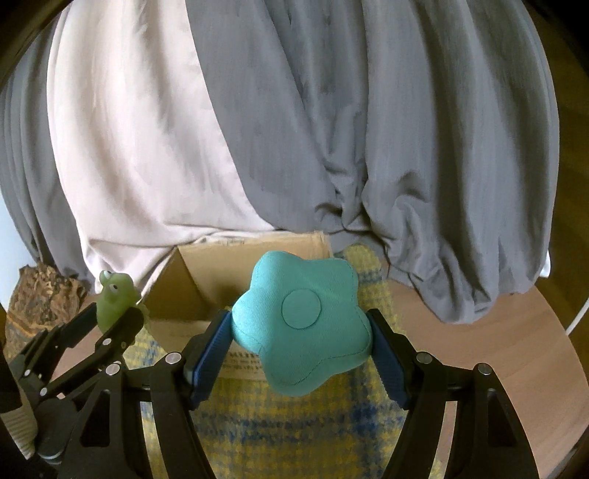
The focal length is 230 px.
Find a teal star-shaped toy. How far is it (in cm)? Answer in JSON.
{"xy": [299, 316], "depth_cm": 9.8}
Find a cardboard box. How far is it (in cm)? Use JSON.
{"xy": [203, 278], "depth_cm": 35.7}
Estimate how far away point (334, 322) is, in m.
0.10
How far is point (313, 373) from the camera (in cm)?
9.0
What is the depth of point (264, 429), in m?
0.23
